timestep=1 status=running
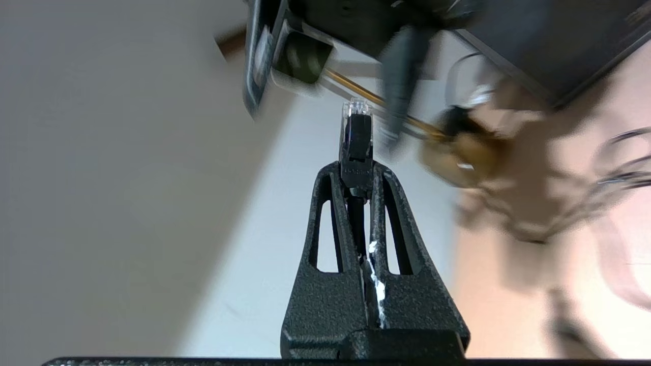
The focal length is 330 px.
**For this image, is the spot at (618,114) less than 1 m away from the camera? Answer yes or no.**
yes

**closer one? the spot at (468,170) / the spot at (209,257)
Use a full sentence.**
In this photo, of the spot at (468,170) and the spot at (209,257), the one closer to the camera is the spot at (209,257).

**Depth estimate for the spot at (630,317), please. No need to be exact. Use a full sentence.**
The z-distance from the camera to the spot at (630,317) is 0.33 m.

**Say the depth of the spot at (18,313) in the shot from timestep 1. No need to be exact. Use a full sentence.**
The estimated depth of the spot at (18,313) in the shot from timestep 1 from the camera is 0.34 m.

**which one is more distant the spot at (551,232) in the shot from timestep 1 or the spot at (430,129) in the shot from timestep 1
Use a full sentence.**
Depth comparison of the spot at (551,232) in the shot from timestep 1 and the spot at (430,129) in the shot from timestep 1: the farther is the spot at (430,129) in the shot from timestep 1.

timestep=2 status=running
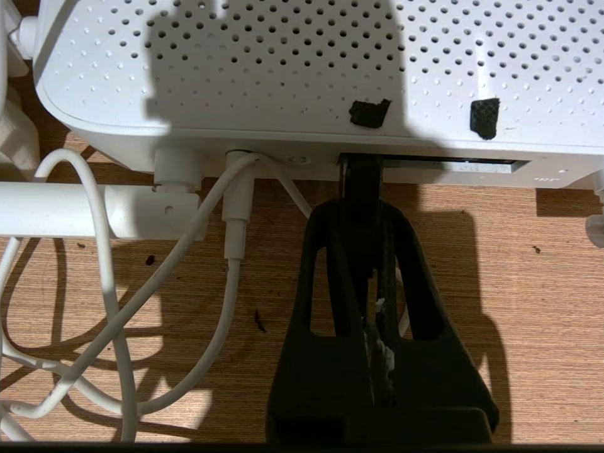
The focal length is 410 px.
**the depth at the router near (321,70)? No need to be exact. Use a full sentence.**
The router near (321,70) lies at roughly 0.10 m from the camera.

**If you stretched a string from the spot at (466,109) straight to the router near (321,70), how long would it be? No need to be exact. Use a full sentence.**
Measured point to point, the spot at (466,109) and the router near (321,70) are 0.04 m apart.

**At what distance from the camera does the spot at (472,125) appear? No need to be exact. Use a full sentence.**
The camera depth at the spot at (472,125) is 0.10 m.

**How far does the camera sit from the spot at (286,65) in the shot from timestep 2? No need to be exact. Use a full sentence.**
The camera is separated from the spot at (286,65) in the shot from timestep 2 by 0.10 m.

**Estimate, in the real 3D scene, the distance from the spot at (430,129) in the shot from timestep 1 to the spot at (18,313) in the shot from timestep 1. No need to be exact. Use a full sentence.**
The spot at (18,313) in the shot from timestep 1 lies at a distance from the spot at (430,129) in the shot from timestep 1 of about 0.64 m.

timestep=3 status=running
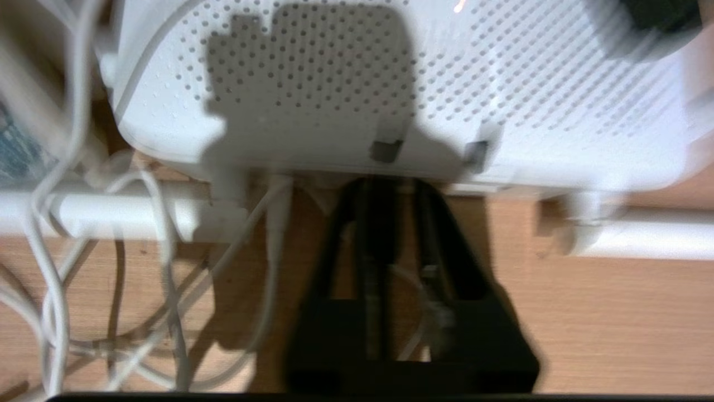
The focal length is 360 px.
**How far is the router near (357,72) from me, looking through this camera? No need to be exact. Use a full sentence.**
The camera is separated from the router near (357,72) by 0.10 m.

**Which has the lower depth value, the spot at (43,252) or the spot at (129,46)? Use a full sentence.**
Between the spot at (43,252) and the spot at (129,46), the one that comes first in depth is the spot at (129,46).

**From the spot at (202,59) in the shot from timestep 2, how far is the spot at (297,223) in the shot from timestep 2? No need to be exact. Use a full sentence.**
The spot at (202,59) in the shot from timestep 2 and the spot at (297,223) in the shot from timestep 2 sit about 0.06 m from each other.

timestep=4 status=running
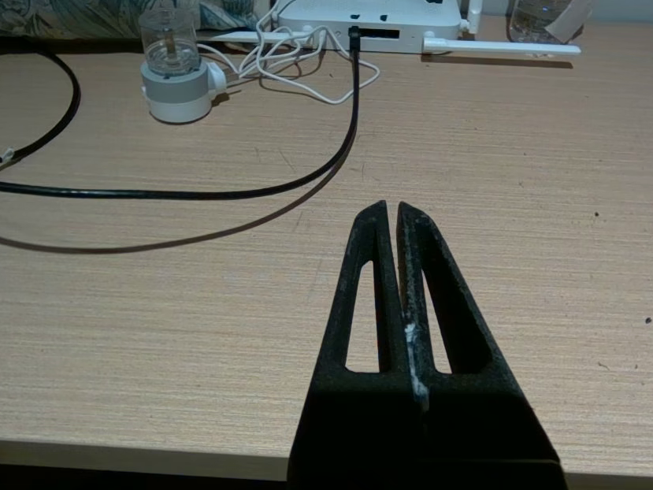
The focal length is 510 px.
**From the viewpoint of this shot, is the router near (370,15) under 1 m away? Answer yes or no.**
yes

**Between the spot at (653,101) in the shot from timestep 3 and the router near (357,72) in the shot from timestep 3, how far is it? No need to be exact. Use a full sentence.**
The router near (357,72) in the shot from timestep 3 and the spot at (653,101) in the shot from timestep 3 sit about 0.10 m from each other.

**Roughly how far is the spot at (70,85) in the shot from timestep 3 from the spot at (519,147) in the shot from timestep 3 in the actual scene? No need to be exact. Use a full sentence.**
As the crow flies, the spot at (70,85) in the shot from timestep 3 to the spot at (519,147) in the shot from timestep 3 is 0.14 m.

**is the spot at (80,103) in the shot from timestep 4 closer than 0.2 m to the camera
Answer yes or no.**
no

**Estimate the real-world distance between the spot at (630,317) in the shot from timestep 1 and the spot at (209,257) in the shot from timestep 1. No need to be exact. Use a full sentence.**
The vector from the spot at (630,317) in the shot from timestep 1 to the spot at (209,257) in the shot from timestep 1 has a length of 0.48 m.

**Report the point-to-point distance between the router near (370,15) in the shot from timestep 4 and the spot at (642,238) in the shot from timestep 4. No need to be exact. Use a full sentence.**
The direct distance between the router near (370,15) in the shot from timestep 4 and the spot at (642,238) in the shot from timestep 4 works out to 0.36 m.

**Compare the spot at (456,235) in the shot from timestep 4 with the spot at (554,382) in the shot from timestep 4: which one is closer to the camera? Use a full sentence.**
Depth-wise, of the spot at (456,235) in the shot from timestep 4 and the spot at (554,382) in the shot from timestep 4, the nearer is the spot at (554,382) in the shot from timestep 4.

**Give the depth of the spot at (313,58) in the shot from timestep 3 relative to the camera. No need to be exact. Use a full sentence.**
The spot at (313,58) in the shot from timestep 3 appears at a camera distance of 0.10 m.

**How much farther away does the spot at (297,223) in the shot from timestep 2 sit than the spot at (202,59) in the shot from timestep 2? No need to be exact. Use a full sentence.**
The difference in camera distance, the spot at (297,223) in the shot from timestep 2 minus the spot at (202,59) in the shot from timestep 2, is 0.04 m.

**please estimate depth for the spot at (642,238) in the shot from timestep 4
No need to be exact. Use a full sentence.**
The photo places the spot at (642,238) in the shot from timestep 4 at a depth of 0.38 m.

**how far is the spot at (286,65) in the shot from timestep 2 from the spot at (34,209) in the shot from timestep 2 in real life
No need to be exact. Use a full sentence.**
The vector from the spot at (34,209) in the shot from timestep 2 to the spot at (286,65) in the shot from timestep 2 has a length of 0.07 m.

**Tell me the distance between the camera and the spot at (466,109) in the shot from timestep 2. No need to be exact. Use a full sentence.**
The estimated depth of the spot at (466,109) in the shot from timestep 2 from the camera is 0.10 m.

